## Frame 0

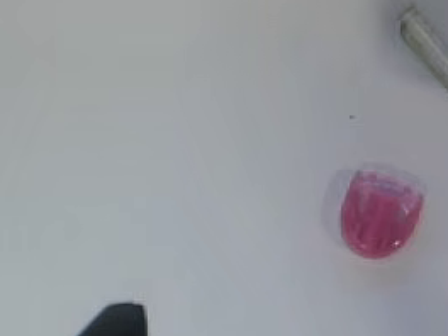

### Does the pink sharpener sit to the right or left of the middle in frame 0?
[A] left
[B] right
[B] right

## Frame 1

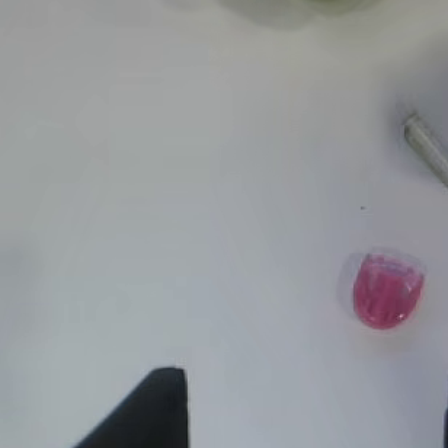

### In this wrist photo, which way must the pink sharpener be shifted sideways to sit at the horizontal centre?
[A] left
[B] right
[A] left

